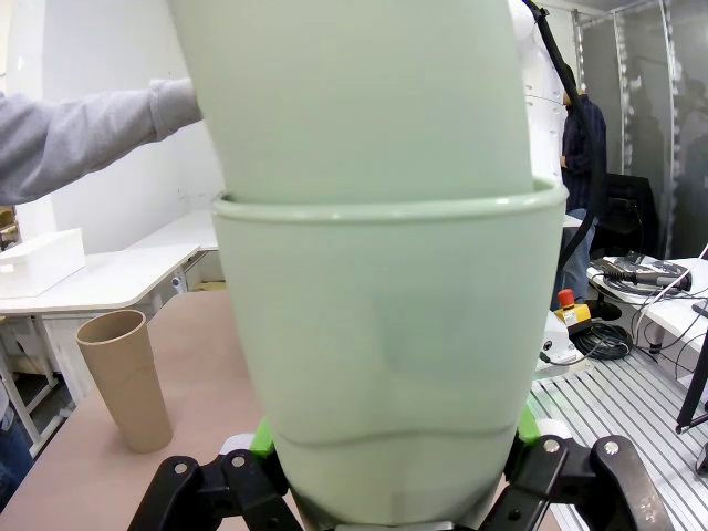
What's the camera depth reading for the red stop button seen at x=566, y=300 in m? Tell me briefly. 0.871 m.
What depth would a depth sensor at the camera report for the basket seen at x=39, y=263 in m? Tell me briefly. Approximately 1.019 m.
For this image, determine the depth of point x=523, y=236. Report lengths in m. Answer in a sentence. It's about 0.065 m away.
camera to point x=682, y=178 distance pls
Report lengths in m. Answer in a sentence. I'd say 2.196 m.
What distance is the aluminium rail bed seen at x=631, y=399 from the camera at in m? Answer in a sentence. That's 0.622 m.
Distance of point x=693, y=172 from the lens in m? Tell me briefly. Approximately 2.068 m.
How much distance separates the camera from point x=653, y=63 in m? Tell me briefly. 2.185 m from the camera.
